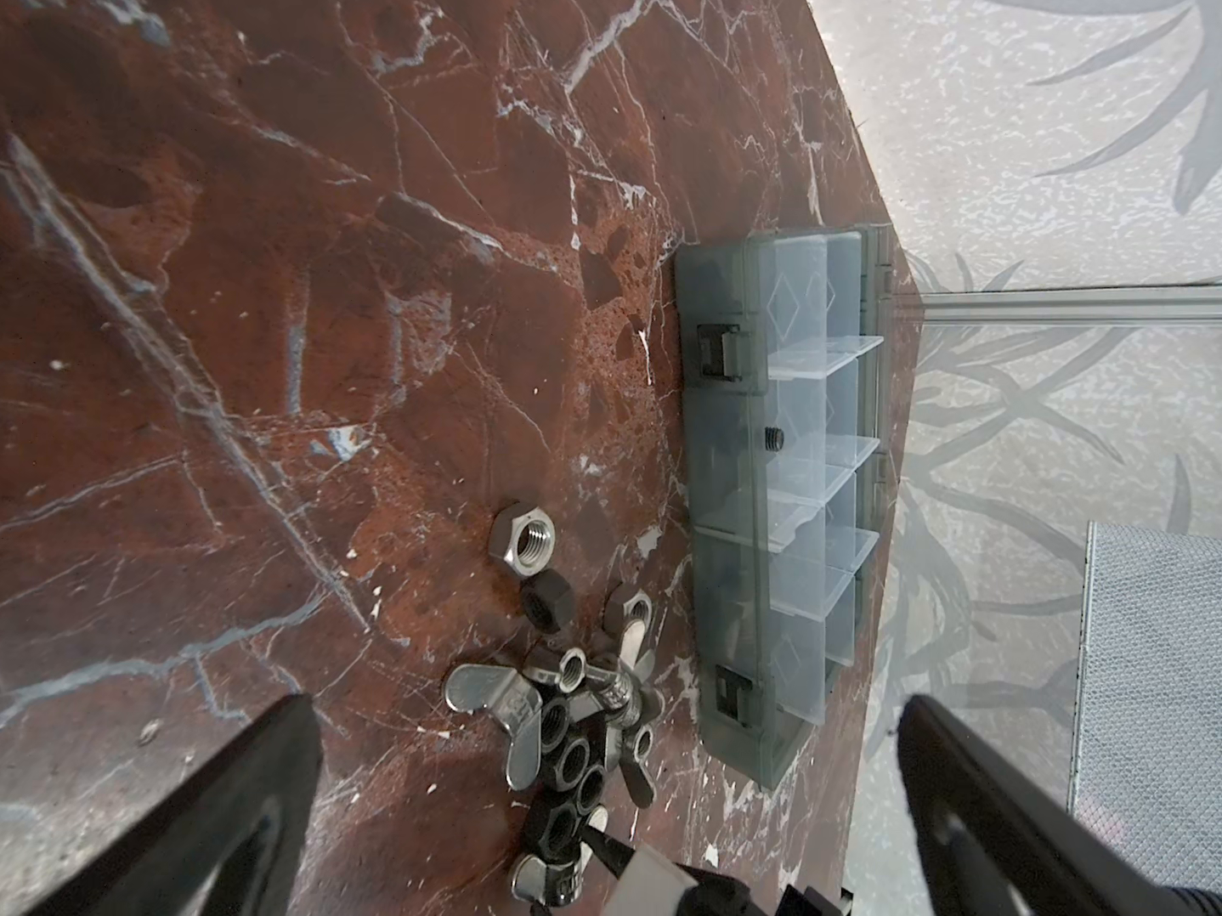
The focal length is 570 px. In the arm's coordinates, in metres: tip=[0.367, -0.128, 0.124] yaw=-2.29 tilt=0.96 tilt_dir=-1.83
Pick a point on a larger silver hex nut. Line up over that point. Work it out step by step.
Larger silver hex nut: pixel (521, 540)
Going straight down, the gripper lands at: (294, 573)
Gap right in the image ≈ 0.084 m
Gap up in the image ≈ -0.013 m, ignoring height (the point only appears above the landing spot because of the viewpoint)
Image right, in the arm's axes = (cos(yaw), sin(yaw)) = (cos(-2.29), sin(-2.29)) = (-0.659, -0.752)
Image up, in the arm's axes = (-sin(yaw), cos(yaw)) = (0.752, -0.659)
Move = gap right * image right + gap up * image up = 0.084 * (-0.659, -0.752) + (-0.013) * (0.752, -0.659) = (-0.065, -0.055) m
Target = tip + move = (0.367, -0.128) + (-0.065, -0.055) = (0.302, -0.183) m
Length of the move = sqrt((-0.065)^2 + (-0.055)^2) = 0.085 m
Lined up to begin with (within 0.02 m)? 0.085 >= 0.02, so no
